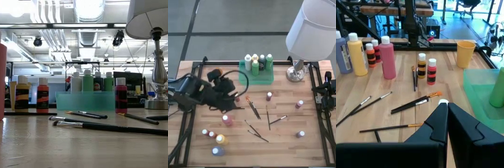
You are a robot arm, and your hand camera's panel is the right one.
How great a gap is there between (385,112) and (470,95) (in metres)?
0.278

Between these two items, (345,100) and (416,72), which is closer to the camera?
(345,100)

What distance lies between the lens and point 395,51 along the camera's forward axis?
0.843 meters

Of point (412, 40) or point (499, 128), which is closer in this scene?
point (499, 128)

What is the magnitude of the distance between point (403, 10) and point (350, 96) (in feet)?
4.436

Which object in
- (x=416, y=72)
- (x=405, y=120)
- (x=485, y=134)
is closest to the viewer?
(x=485, y=134)

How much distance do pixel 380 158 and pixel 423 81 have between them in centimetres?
58.6

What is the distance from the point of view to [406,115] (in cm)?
47.7

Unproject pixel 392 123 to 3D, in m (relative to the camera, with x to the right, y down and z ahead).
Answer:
(-0.077, 0.111, 0.455)

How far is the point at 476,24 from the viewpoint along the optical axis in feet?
13.451

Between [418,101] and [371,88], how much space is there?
0.183 metres

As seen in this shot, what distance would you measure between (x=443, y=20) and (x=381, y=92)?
408.8cm

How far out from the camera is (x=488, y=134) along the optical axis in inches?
2.41

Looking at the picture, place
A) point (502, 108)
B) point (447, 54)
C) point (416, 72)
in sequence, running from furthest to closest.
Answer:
point (447, 54) > point (416, 72) > point (502, 108)

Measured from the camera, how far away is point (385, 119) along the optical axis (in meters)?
0.465

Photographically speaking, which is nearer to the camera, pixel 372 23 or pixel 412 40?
pixel 412 40

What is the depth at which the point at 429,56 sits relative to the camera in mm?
801

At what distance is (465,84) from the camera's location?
0.555 meters

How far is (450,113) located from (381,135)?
0.372 m

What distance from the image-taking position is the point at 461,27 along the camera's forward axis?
151.25 inches

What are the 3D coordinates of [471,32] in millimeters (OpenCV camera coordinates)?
(1214, -1200, 3513)

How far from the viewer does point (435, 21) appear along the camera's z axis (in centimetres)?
254.6

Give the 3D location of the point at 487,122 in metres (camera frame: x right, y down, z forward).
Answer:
(0.176, 0.100, 0.388)
